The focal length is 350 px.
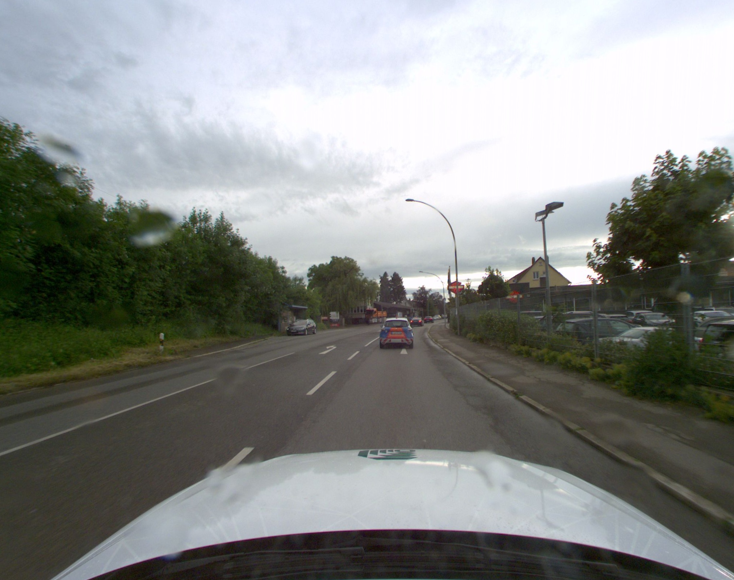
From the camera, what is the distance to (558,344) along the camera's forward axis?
9.95 metres

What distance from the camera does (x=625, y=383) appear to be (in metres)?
5.92

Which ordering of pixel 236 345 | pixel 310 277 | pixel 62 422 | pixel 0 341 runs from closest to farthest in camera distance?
pixel 62 422, pixel 0 341, pixel 236 345, pixel 310 277

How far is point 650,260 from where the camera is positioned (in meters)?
8.47

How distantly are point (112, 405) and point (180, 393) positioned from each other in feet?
3.78

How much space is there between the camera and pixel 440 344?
60.2ft

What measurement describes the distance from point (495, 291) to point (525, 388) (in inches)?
817

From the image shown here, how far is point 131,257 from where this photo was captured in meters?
17.6

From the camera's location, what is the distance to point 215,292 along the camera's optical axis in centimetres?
2340

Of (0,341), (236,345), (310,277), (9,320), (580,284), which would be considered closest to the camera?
(580,284)

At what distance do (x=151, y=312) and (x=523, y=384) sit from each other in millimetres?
19051

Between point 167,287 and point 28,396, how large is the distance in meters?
13.3

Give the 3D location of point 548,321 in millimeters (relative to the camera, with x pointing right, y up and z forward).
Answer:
(5497, -964, 10333)

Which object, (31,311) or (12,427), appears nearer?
(12,427)

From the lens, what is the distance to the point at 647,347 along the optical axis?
18.7 ft

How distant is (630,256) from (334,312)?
61316 millimetres

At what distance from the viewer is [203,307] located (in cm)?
2404

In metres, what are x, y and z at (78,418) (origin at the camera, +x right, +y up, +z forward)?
(-4.64, -2.07, 5.74)

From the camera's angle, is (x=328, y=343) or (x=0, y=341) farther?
(x=328, y=343)

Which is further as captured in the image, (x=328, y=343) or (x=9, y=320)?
(x=328, y=343)

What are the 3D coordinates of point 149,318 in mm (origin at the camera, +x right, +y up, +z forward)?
(-10758, -1440, 17922)

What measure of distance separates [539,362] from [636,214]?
4379 mm

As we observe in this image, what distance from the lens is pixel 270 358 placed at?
13.8m
